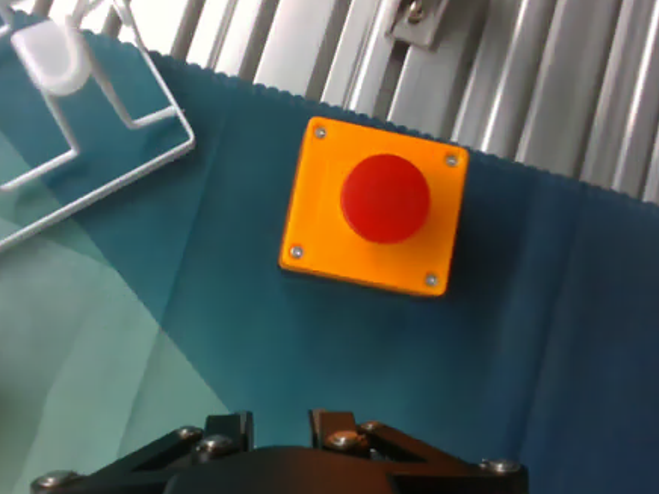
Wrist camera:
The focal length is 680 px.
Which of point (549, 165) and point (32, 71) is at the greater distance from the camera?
Point (549, 165)
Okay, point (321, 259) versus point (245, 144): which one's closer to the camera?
Point (321, 259)
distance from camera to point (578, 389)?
389 millimeters
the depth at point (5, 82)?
356 millimeters
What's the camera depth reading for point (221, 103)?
372 millimeters
